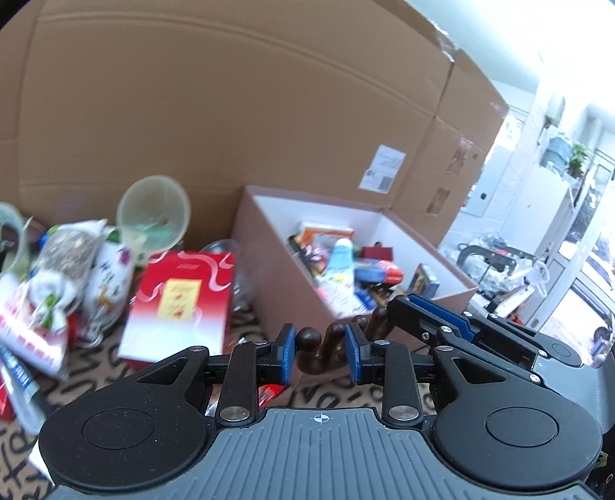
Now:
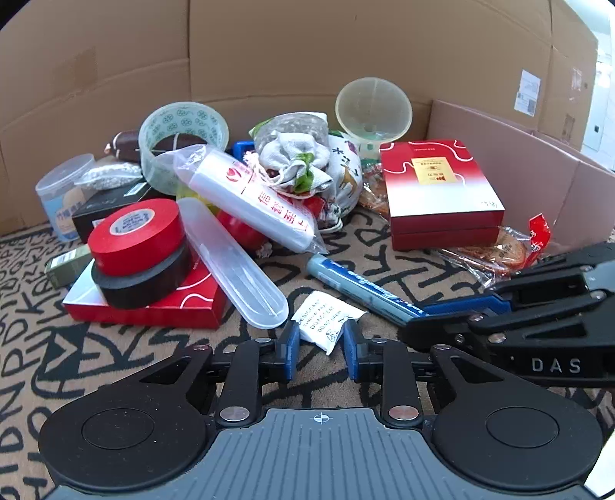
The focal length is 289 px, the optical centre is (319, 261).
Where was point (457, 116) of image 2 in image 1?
[256, 214]
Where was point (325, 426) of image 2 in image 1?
on the gripper
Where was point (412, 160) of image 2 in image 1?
[167, 282]
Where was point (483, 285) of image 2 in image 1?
hidden
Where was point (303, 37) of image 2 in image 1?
[109, 123]
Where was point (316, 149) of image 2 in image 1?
[63, 288]
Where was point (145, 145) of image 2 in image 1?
out of view
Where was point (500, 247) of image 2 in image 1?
hidden
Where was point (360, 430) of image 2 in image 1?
on the gripper
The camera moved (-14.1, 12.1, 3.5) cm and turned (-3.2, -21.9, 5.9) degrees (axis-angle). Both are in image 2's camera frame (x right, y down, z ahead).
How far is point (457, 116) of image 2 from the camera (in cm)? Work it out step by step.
Match in image 1: (256, 214)
Lens distortion: too large to triangulate
Estimated depth ~ 33.2 cm
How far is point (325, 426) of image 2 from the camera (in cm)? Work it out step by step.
Match in image 1: it moves with the camera, so can't triangulate
Estimated depth ~ 5.5 cm
